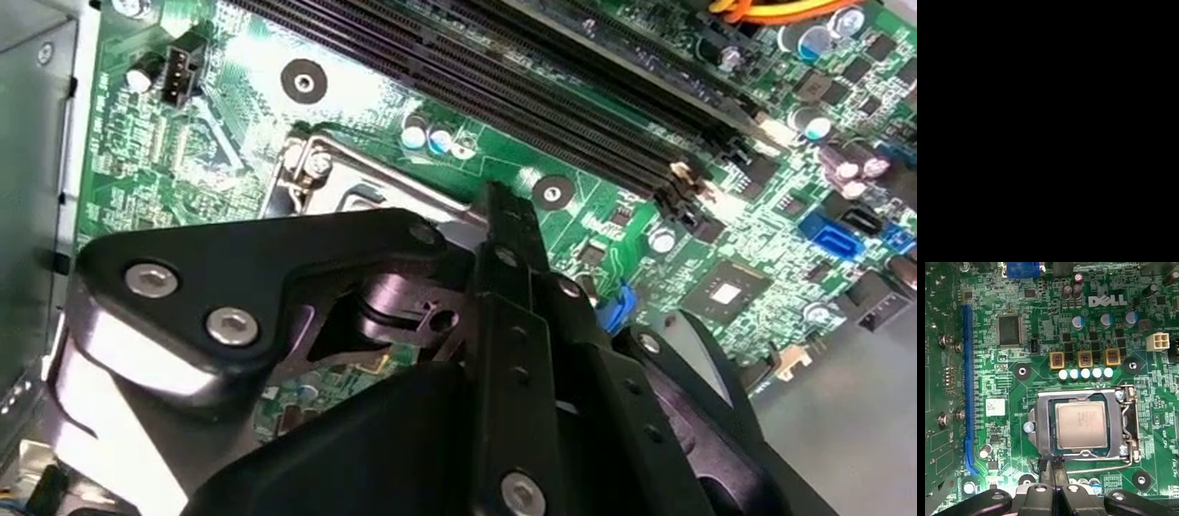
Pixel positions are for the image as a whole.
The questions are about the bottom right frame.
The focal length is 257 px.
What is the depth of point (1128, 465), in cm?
16.7
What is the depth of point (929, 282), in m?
0.124
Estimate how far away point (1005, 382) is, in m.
0.178
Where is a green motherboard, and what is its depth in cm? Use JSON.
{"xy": [1041, 302], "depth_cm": 18.2}
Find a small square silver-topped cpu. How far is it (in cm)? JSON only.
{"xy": [1081, 425], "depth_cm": 16.7}
